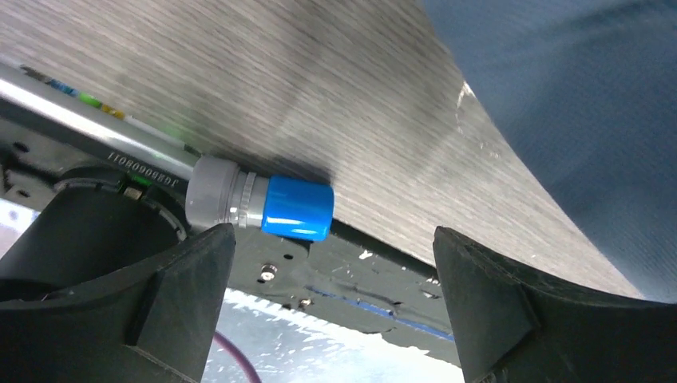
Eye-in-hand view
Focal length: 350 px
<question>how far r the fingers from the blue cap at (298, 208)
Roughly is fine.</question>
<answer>2cm</answer>
